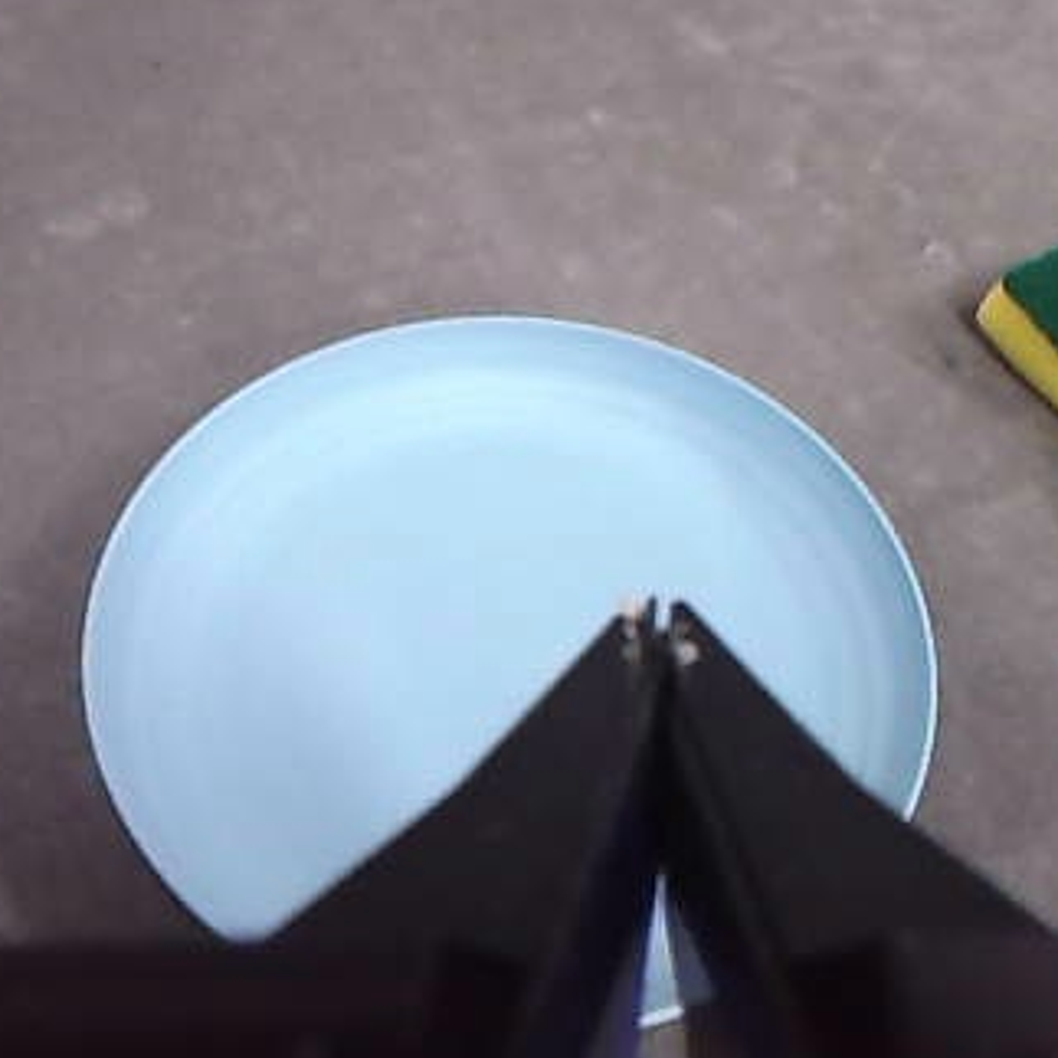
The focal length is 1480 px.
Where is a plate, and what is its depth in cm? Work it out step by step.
Pixel: (365, 561)
Edge pixels: (83, 679), (887, 524)
Span in the image = √((887 − 83)² + (679 − 524)²) = 819 px
True span ≈ 20.8 cm
Depth = focal length × true span / span in the image = 1480 × 20.8 / 819 = 37.6 cm
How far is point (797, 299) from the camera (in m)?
0.504
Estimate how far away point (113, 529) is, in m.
0.392
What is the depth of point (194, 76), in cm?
53.8
